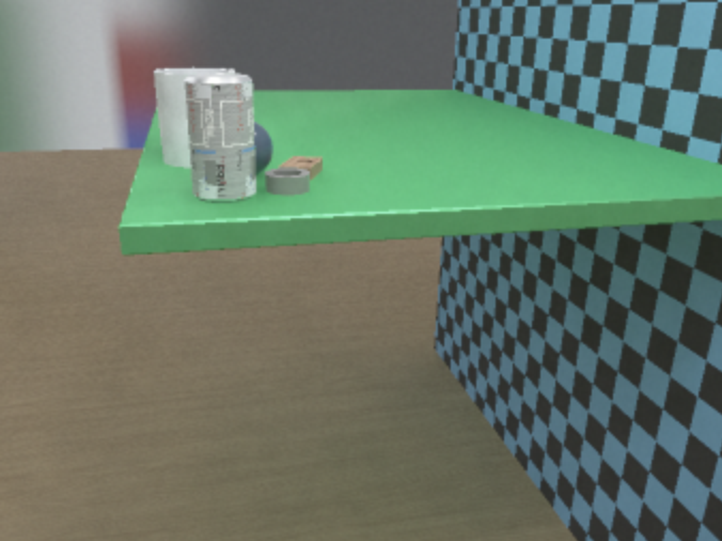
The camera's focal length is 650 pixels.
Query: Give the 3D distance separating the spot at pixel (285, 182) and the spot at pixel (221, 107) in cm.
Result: about 10.6 centimeters
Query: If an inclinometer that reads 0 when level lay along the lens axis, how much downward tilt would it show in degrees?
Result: about 21°
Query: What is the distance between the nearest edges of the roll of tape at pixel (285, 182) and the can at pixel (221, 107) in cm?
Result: about 1.3 centimeters
